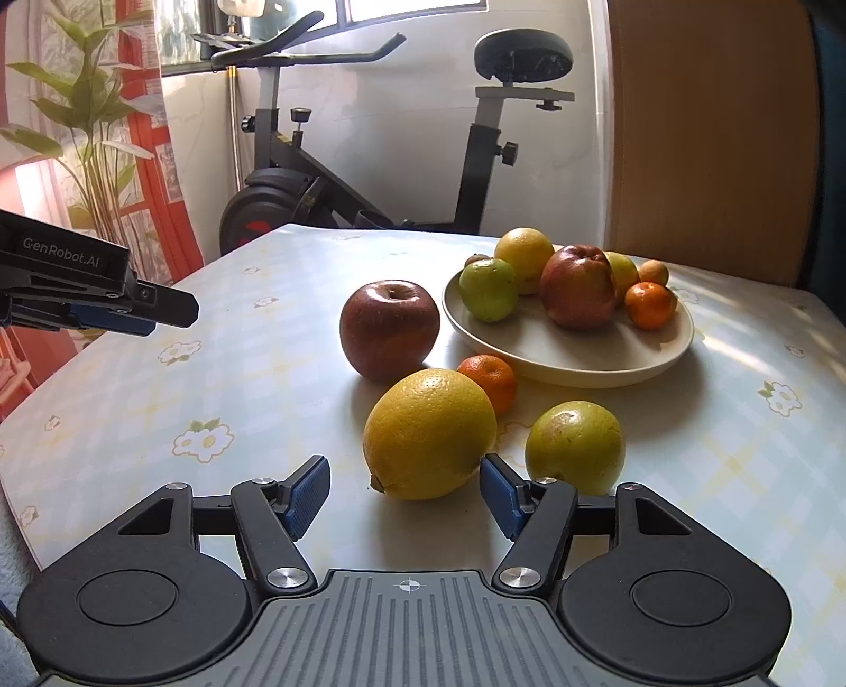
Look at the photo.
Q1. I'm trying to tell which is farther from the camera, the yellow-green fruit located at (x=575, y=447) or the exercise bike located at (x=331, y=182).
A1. exercise bike

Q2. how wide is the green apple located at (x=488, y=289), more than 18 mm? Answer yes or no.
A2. yes

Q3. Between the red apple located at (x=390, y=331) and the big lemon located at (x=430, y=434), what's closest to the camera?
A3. big lemon

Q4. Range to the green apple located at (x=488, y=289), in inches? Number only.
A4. 11

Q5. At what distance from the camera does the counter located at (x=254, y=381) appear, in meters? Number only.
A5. 0.28

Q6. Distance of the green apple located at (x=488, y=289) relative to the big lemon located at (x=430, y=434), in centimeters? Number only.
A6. 18

